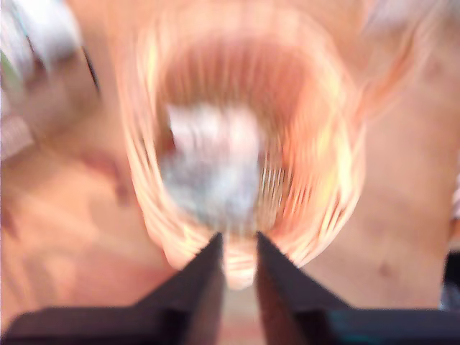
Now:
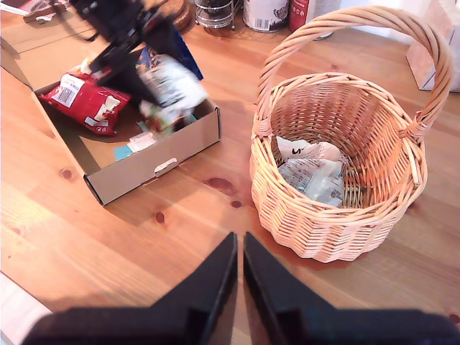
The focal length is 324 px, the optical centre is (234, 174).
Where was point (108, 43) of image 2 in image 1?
out of view
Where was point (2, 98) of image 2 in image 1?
out of view
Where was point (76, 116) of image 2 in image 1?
out of view
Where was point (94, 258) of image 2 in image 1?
out of view
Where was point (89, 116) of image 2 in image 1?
out of view
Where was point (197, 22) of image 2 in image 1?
out of view
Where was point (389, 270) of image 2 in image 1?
hidden
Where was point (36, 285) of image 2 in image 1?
out of view
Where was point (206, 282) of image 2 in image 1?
on the gripper
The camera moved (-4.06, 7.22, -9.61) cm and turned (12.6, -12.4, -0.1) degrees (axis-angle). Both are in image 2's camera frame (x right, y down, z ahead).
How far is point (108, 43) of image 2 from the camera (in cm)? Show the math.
Match in image 1: out of view, so can't triangulate
Estimated depth ≈ 39.6 cm
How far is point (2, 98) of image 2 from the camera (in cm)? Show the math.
Match in image 1: out of view, so can't triangulate
Estimated depth ≈ 57.2 cm
